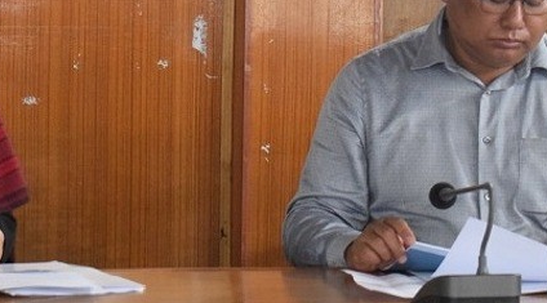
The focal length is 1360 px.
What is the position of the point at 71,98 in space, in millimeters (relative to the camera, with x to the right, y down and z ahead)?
(-616, -161, 4136)

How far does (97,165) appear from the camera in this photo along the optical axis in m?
4.18

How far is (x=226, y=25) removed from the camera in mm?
4177

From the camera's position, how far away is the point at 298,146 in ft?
13.5

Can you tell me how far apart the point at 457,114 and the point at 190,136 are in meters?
1.49

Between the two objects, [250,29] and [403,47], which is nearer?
[403,47]

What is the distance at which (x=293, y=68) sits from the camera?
13.4 ft

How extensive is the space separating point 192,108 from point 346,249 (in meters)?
1.72

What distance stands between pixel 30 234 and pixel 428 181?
1731 mm

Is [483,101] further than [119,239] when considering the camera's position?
No

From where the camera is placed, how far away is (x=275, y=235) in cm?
414

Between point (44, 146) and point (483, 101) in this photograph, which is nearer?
point (483, 101)

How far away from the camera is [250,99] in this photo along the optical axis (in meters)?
4.07

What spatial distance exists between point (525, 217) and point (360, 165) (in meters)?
0.35

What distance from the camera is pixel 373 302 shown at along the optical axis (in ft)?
7.19

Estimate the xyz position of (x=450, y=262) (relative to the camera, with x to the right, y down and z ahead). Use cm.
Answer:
(29, 18, 225)

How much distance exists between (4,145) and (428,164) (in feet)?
2.87

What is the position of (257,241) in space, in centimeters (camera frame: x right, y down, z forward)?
(-5, 27, 413)

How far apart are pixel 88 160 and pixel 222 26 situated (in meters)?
0.58

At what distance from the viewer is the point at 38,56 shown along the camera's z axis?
4.11 metres

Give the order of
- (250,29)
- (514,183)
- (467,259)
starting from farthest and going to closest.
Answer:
(250,29)
(514,183)
(467,259)

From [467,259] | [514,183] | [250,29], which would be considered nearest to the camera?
[467,259]

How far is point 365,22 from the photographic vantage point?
13.5 feet
